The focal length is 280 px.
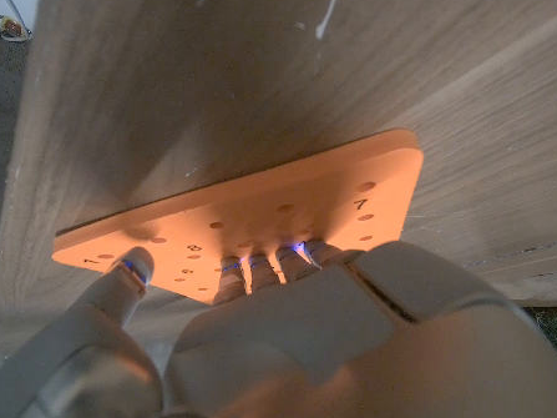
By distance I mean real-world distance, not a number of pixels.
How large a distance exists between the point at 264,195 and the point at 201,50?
0.048m

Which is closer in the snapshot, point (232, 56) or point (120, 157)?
point (232, 56)

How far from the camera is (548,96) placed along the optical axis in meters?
0.087

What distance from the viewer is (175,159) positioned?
9.0 cm

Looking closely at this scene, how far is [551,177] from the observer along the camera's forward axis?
127 mm

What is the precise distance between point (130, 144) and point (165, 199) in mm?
26

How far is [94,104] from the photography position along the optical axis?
7.0 centimetres

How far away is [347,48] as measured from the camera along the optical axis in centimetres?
6.7

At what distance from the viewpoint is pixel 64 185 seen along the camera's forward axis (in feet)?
0.312

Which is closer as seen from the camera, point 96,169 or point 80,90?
point 80,90

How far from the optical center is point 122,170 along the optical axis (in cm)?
9.2

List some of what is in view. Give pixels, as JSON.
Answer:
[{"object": "board", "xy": [277, 212]}]

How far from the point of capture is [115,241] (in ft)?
0.370

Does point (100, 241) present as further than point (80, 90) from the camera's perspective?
Yes

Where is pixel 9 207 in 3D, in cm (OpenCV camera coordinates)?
(-10.7, 0.0, 10.3)

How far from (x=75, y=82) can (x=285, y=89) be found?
0.052 m

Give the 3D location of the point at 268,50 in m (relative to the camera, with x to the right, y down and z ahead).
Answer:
(-0.003, -0.034, 0.065)

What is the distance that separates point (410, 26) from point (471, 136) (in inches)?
1.99
